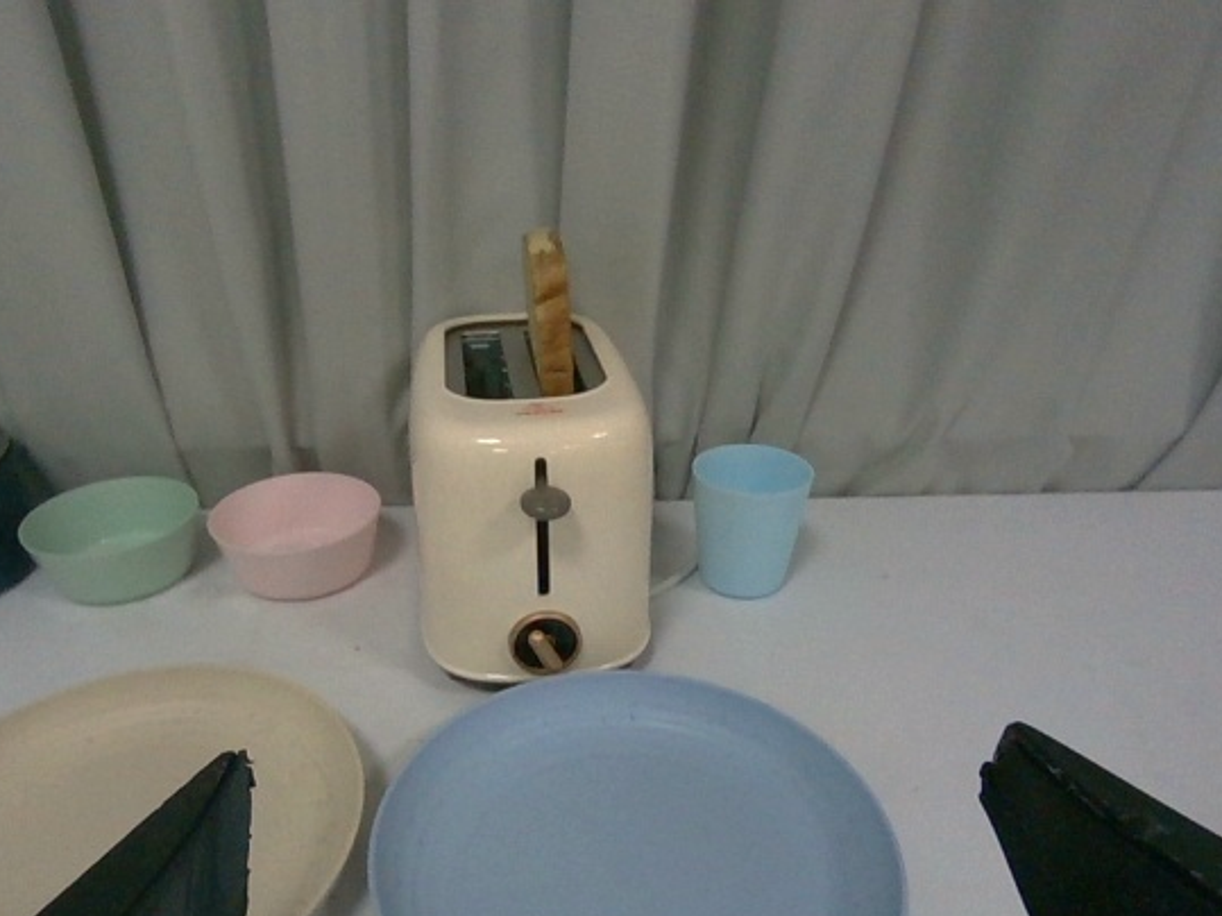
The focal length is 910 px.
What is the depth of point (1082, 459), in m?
0.704
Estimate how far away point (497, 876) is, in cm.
40.3
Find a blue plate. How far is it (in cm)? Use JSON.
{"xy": [638, 874], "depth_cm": 40.3}
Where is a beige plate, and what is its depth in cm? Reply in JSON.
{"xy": [32, 817], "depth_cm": 43.9}
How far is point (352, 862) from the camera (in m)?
0.422
